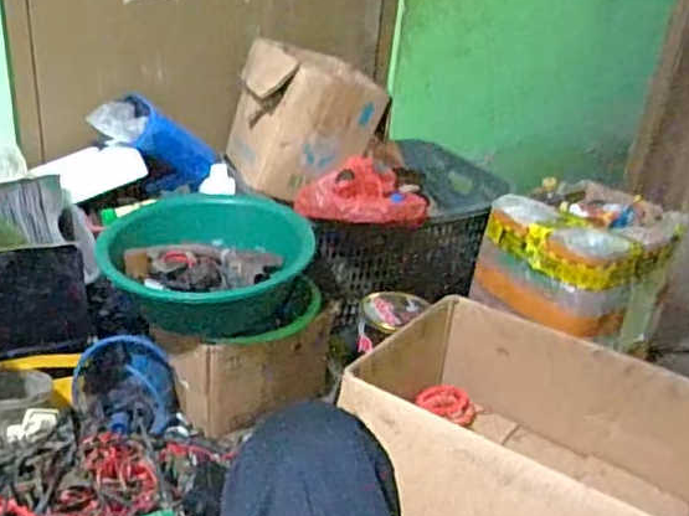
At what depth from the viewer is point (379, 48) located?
5.667 feet

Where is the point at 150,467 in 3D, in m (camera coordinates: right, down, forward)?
(-0.281, 0.304, 0.997)

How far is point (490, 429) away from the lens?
1.335 meters

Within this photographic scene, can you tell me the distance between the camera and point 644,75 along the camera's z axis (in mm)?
1822

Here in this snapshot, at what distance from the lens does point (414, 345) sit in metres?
1.260

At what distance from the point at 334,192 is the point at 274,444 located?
760 millimetres

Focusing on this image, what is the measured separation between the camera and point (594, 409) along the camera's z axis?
4.094ft

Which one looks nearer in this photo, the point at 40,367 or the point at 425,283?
the point at 40,367

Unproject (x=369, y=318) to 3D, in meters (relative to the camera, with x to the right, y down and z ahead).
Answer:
(0.042, 0.115, 1.362)

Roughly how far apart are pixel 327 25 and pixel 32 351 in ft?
3.130

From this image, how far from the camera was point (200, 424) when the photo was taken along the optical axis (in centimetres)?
121.9

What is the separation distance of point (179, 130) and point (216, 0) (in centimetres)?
30.8

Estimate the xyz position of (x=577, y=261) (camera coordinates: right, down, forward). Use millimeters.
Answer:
(399, 8, 1312)

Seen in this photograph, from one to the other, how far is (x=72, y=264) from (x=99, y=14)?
1.781ft

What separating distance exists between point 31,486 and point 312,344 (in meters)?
0.536

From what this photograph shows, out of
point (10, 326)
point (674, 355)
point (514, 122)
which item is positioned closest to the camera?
point (10, 326)

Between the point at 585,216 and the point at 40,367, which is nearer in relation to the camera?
the point at 40,367

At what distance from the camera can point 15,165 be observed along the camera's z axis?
1255 millimetres

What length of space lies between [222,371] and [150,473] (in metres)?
0.214

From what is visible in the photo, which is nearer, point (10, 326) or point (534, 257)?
point (10, 326)

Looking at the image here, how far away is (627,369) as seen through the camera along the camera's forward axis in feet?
3.851

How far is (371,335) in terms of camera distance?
4.530ft

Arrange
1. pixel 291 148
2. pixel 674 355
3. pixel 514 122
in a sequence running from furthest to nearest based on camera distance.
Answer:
1. pixel 514 122
2. pixel 674 355
3. pixel 291 148
